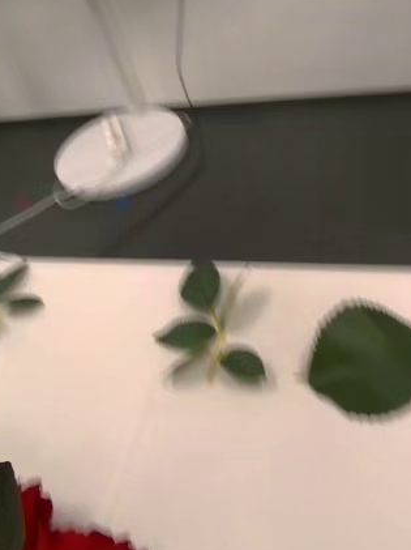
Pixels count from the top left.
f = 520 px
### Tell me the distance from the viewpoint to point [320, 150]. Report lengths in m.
about 1.80 m

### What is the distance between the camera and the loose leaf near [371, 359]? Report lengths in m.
about 0.39 m

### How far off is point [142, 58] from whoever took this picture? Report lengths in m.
about 2.00 m

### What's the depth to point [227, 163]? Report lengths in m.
about 1.88 m

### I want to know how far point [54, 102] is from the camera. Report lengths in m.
about 2.34 m

